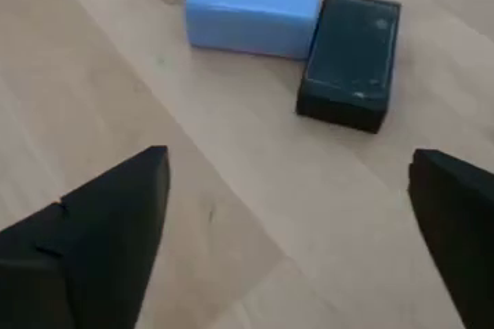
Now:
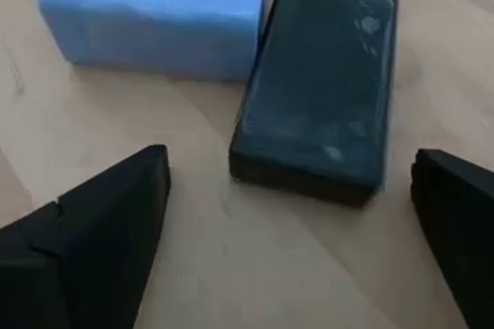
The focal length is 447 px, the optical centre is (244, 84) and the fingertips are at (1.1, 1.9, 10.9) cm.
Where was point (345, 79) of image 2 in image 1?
[366, 55]
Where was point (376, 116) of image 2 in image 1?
[384, 75]
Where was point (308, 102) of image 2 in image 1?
[344, 68]
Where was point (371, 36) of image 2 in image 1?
[382, 31]
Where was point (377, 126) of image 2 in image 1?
[384, 80]
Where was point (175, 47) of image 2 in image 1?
[262, 36]
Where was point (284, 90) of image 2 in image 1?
[330, 61]
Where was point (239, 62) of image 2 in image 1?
[300, 47]
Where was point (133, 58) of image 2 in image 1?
[233, 43]
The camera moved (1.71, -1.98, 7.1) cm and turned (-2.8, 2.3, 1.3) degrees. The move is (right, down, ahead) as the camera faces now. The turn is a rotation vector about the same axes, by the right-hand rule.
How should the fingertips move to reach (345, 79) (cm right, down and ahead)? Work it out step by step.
Same point in image 1: (366, 55)
Lens distortion: small
Corrected for the turn = (366, 55) rotated by (2.8, -2.3, -1.3) degrees = (346, 31)
Disparity in y = 31 - 79 = -48 px
Pixels from centre = 31 - 84 = -53 px
Depth = (focal length * move down - pixels from centre * move ahead) / disparity = (447 * (-1.98) - (-53) * 7.1) / (-48) = (-885.06 - (-376.3)) / (-48) = -508.76 / (-48) = 10.6 cm
Right of the camera = (x - centre x) * depth / focal length = (345 - 244) * 10.6 / 447 = 2.4 cm
Down from the camera = (y - centre y) * depth / focal length = (79 - 84) * 10.6 / 447 = -0.1 cm
From the fingertips = (right, down, depth) - fingertips = (2.4, -0.1, 10.6) - (1.1, 1.9, 10.9) = (1.3, -2.0, -0.3) cm
If I closed now, would that point be between the fingertips? no
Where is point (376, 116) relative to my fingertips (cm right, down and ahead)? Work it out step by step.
Same point in image 1: (384, 75)
Lens distortion: small
Corrected for the turn = (384, 75) rotated by (2.8, -2.3, -1.3) degrees = (364, 50)
Disparity in y = 50 - 116 = -66 px
Pixels from centre = 50 - 84 = -34 px
Depth = (focal length * move down - pixels from centre * move ahead) / disparity = (447 * (-1.98) - (-34) * 7.1) / (-66) = (-885.06 - (-241.4)) / (-66) = -643.66 / (-66) = 9.8 cm
Right of the camera = (x - centre x) * depth / focal length = (376 - 244) * 9.8 / 447 = 2.9 cm
Down from the camera = (y - centre y) * depth / focal length = (116 - 84) * 9.8 / 447 = 0.7 cm
From the fingertips = (right, down, depth) - fingertips = (2.9, 0.7, 9.8) - (1.1, 1.9, 10.9) = (1.8, -1.2, -1.1) cm
If I closed now, would that point be between the fingertips? maybe
